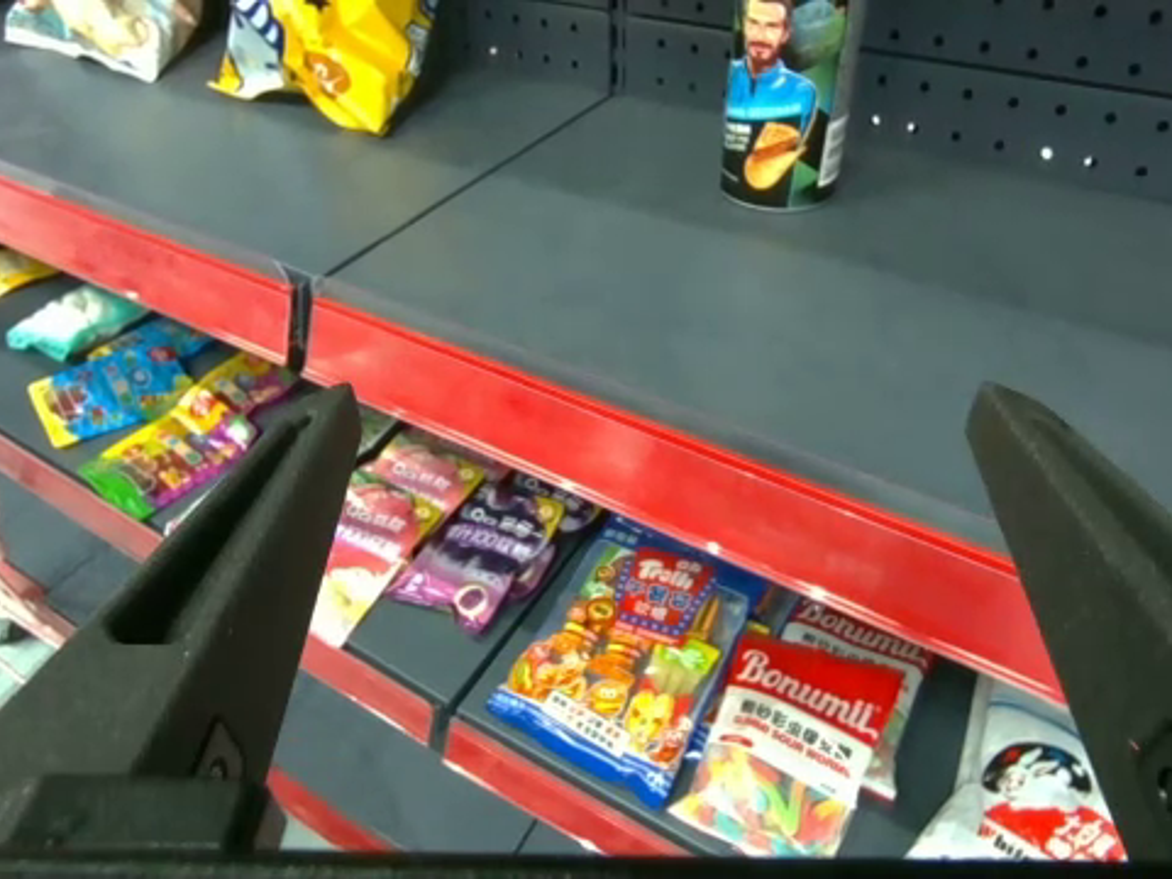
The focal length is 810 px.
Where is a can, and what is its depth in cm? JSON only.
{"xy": [799, 35], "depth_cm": 36.8}
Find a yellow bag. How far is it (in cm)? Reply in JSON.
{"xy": [338, 50], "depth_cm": 49.8}
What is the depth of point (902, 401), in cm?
31.1
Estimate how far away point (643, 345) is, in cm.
33.5
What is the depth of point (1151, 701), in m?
0.08
